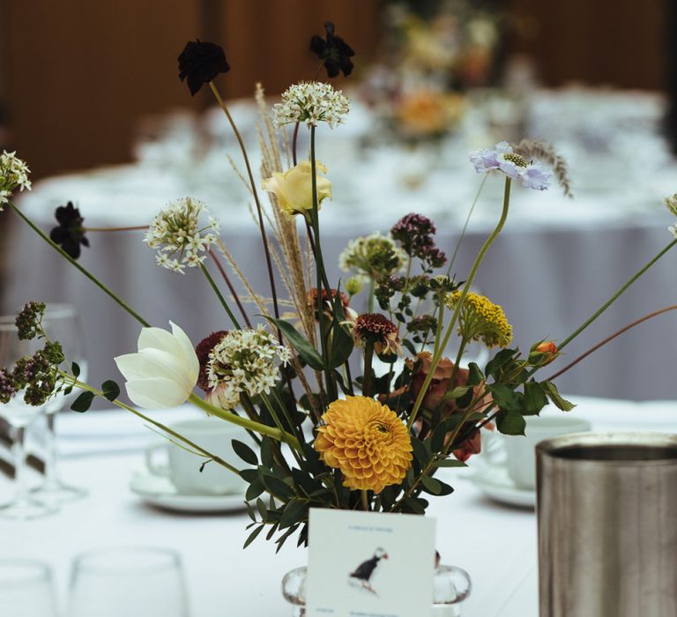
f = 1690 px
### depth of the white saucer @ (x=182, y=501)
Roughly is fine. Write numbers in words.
one hundred seventy-seven centimetres

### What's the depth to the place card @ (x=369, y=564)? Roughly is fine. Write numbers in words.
one hundred thirty-one centimetres

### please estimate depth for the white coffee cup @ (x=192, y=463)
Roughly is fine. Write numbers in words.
one hundred seventy-eight centimetres

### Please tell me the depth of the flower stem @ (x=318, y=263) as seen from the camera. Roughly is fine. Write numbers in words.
one hundred thirty-four centimetres

